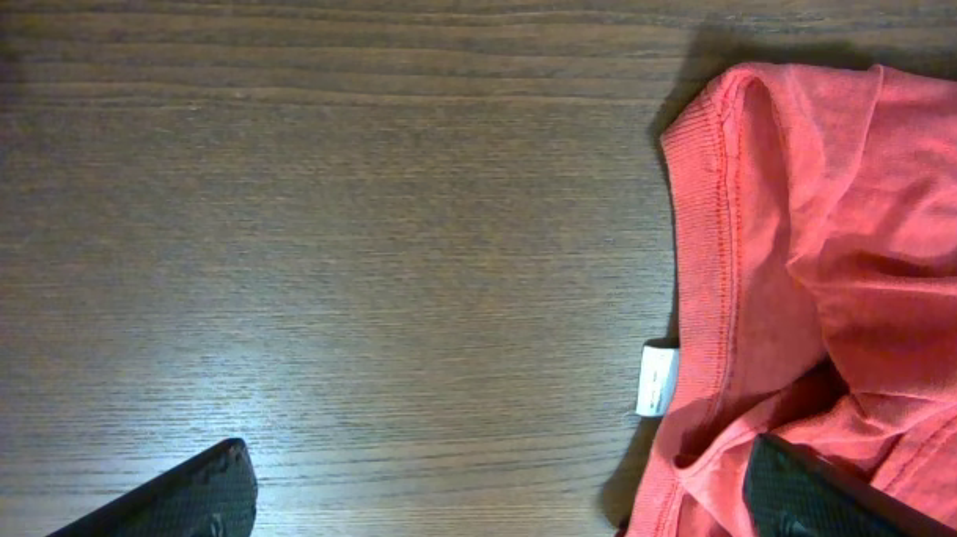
### What is the distance that the fingertips are from the collar at <703, 269>?
[A] 195mm [B] 124mm [C] 79mm [D] 50mm
[B] 124mm

